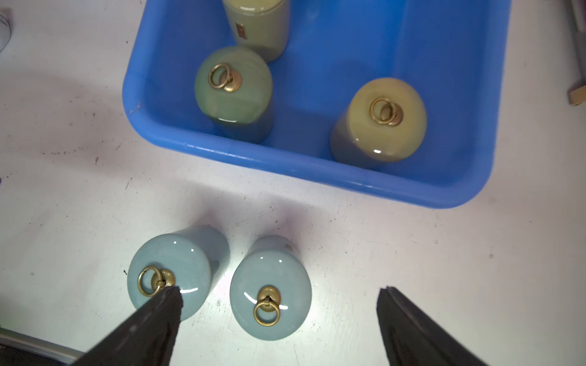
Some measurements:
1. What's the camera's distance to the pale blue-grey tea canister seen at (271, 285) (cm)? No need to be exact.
19 cm.
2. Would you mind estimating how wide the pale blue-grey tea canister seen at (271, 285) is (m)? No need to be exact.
0.08 m.
